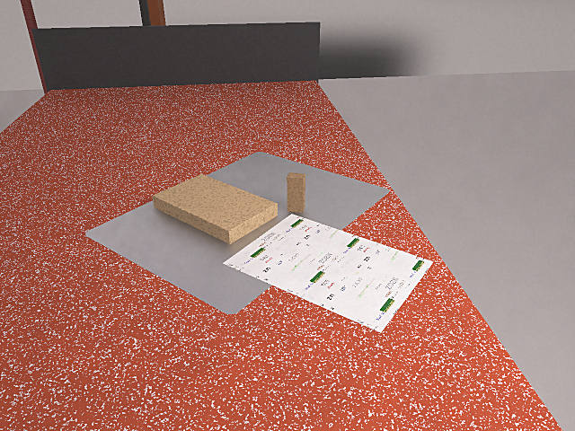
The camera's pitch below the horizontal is 30°.
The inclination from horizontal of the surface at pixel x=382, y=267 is 0°.
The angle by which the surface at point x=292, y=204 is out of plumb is 0°.
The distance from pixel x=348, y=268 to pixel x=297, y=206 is 21.2 centimetres.
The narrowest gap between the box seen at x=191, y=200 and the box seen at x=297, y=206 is 2.6 centimetres.
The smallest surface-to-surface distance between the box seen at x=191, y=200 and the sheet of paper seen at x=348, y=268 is 1.8 centimetres.
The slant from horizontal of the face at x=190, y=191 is 0°.
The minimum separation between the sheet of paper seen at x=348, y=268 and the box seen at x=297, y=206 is 0.7 centimetres.
